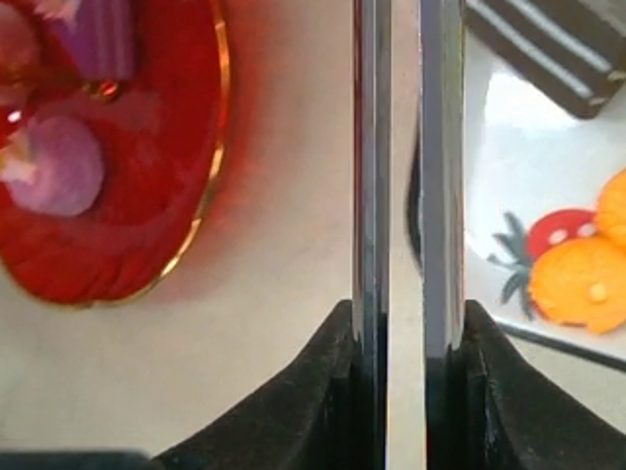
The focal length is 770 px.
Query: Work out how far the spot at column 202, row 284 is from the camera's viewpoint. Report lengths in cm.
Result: The spot at column 202, row 284 sits about 41.5 centimetres away.
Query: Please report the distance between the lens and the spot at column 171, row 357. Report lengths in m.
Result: Close to 0.438 metres.
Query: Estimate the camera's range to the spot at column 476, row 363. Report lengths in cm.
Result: That's 10.4 centimetres.
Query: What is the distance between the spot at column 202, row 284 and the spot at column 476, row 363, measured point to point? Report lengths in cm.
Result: ~32.1 centimetres
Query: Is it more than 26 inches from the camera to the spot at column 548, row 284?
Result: no
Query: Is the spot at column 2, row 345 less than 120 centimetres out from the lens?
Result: yes
